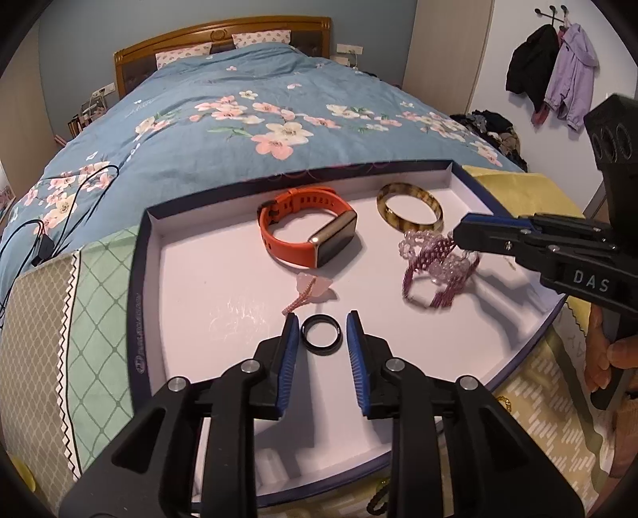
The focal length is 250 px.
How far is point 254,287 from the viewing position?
0.145 metres

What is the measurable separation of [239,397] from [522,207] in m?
0.366

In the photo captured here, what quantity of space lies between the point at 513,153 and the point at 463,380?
67.78 inches

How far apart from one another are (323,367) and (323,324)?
0.025 meters

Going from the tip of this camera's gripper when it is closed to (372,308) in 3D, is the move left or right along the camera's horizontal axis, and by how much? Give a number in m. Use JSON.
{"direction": "right", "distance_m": 0.030}

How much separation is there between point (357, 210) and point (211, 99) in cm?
61.0

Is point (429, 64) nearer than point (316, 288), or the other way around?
point (316, 288)

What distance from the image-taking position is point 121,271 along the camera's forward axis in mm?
141

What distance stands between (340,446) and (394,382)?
5.7cm

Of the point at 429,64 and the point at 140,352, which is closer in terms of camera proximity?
the point at 140,352

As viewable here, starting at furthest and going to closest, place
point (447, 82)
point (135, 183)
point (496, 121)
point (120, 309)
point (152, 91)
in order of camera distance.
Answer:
point (447, 82)
point (496, 121)
point (152, 91)
point (135, 183)
point (120, 309)

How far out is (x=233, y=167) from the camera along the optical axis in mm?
336

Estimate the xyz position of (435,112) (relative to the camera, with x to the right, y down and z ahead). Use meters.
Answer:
(0.450, -0.573, 0.776)

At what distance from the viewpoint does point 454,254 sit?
172 mm

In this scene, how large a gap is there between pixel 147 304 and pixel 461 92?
2215 mm

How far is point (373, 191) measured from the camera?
0.690 feet

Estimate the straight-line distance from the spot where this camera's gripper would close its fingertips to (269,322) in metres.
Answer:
0.029

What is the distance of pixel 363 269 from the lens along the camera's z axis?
6.35 inches

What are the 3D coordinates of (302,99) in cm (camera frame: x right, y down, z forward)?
(-6.6, -51.9, 68.9)

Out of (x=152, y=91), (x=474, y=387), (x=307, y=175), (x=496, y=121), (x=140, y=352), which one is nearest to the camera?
(x=474, y=387)

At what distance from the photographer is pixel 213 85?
2.271 ft

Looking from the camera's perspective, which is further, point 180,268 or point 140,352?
point 180,268

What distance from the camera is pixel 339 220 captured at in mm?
152

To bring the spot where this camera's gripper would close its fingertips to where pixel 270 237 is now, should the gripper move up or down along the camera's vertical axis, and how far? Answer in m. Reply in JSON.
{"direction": "up", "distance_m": 0.047}

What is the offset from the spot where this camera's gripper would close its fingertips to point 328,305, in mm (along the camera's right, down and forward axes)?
(4, -6, 12)

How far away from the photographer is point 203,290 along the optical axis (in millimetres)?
140

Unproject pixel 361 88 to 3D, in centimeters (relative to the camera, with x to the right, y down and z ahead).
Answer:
(16.7, -72.4, 86.5)
